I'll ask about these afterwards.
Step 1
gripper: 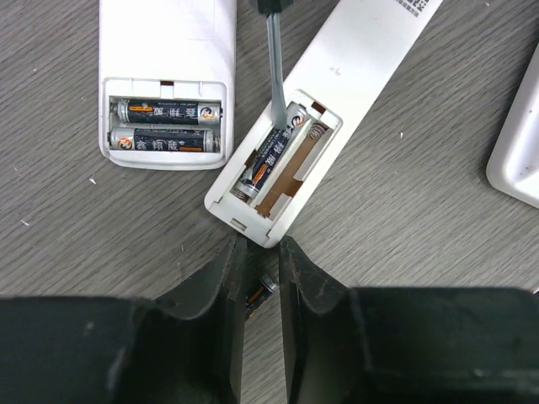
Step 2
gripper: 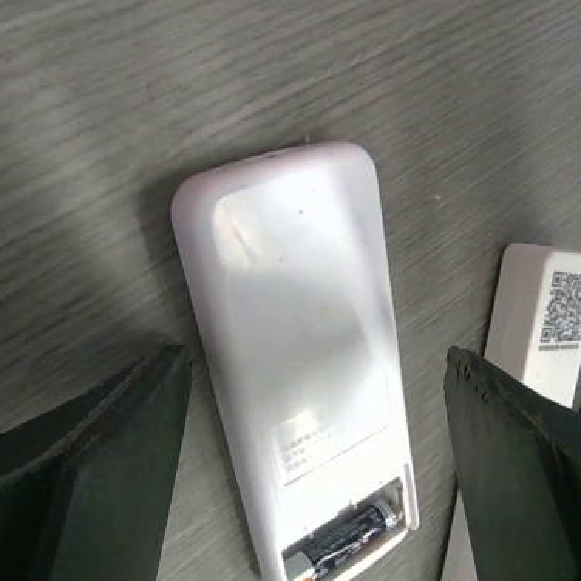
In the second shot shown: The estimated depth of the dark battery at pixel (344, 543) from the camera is 18.2cm.
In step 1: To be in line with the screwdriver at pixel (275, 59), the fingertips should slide 0.6cm to the right.
